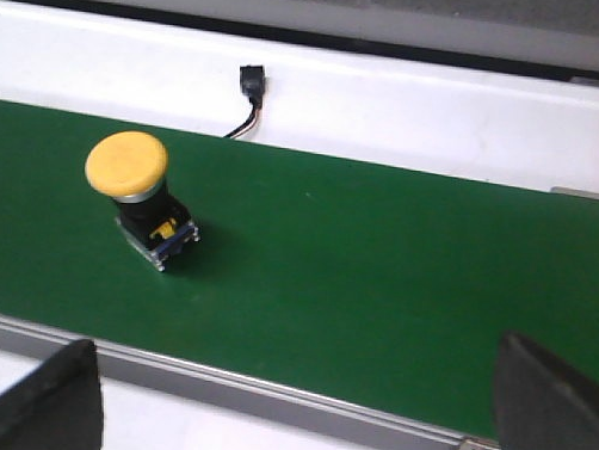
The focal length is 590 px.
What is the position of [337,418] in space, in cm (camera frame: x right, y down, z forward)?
(1.9, 9.6, 29.4)

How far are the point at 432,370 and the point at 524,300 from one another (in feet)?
0.21

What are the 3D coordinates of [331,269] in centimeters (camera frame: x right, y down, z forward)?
(1.7, 2.4, 32.0)

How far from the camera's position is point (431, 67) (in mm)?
501

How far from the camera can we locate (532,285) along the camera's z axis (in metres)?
0.31

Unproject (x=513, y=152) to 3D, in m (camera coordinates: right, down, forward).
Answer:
(0.161, -0.055, 0.446)

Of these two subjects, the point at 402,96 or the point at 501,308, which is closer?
the point at 501,308

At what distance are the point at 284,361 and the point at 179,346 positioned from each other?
5.4cm

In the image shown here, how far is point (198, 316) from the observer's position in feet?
1.01

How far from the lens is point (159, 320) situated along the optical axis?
308 mm

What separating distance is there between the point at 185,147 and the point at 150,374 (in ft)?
0.46

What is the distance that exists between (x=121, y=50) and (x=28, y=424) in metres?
0.50

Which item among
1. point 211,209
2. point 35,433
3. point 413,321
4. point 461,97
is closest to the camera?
point 35,433

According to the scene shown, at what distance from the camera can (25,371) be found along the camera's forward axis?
0.37 meters

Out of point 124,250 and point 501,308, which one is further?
point 124,250

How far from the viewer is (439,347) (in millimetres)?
293

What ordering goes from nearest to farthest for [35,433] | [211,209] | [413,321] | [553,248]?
[35,433] < [413,321] < [553,248] < [211,209]

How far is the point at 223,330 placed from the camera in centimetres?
30.4

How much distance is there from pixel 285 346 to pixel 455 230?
0.379ft

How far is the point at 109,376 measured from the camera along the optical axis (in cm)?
36.0

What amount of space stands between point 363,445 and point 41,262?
209 mm

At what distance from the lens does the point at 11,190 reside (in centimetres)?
36.0

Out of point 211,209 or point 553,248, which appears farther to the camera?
point 211,209
